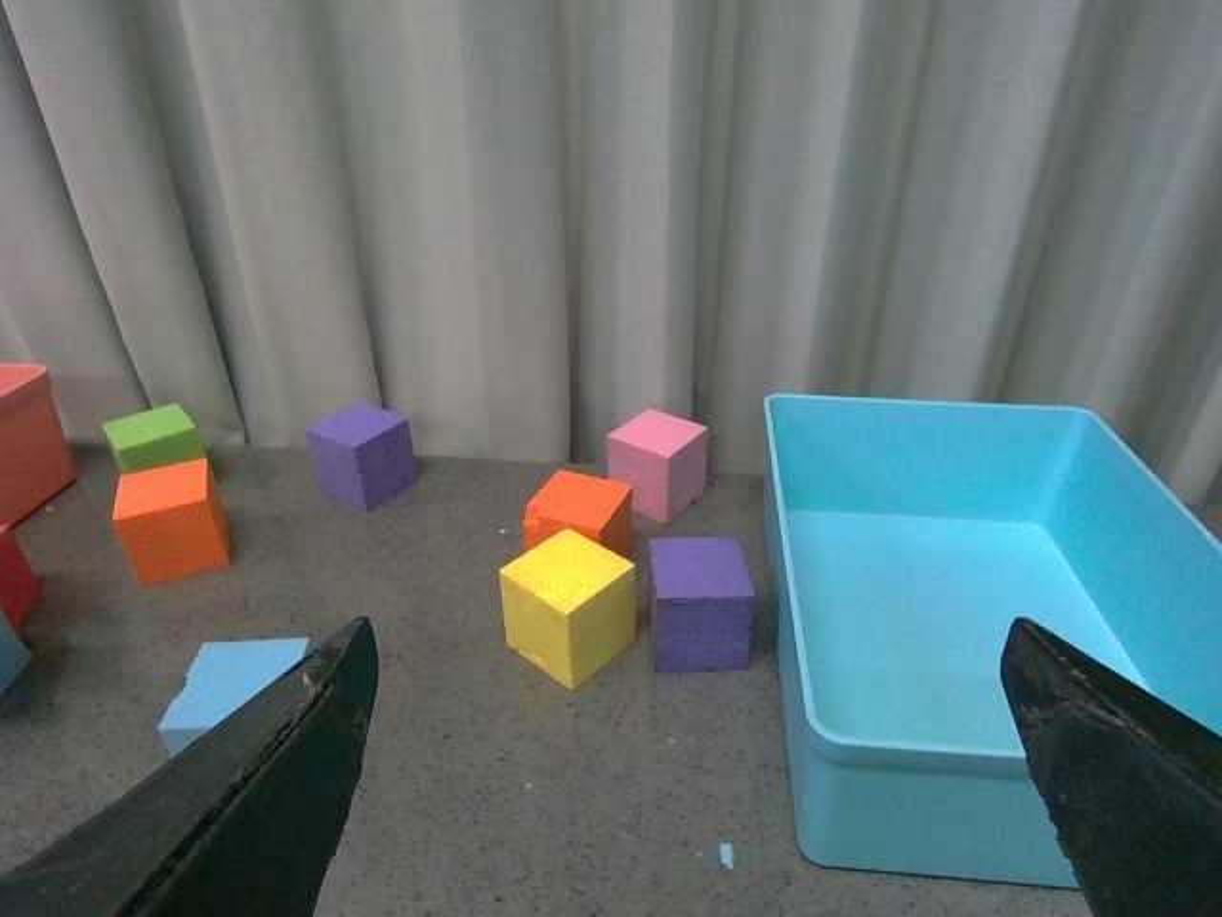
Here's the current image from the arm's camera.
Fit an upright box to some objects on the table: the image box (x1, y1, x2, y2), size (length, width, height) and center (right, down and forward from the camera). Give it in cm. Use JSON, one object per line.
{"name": "yellow cube", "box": [500, 529, 636, 690], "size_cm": [5.9, 5.9, 6.4], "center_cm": [-2.5, 9.6, 46.7]}
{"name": "purple cube", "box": [649, 537, 756, 672], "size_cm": [6.0, 5.4, 6.3], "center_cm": [5.3, 9.3, 47.1]}

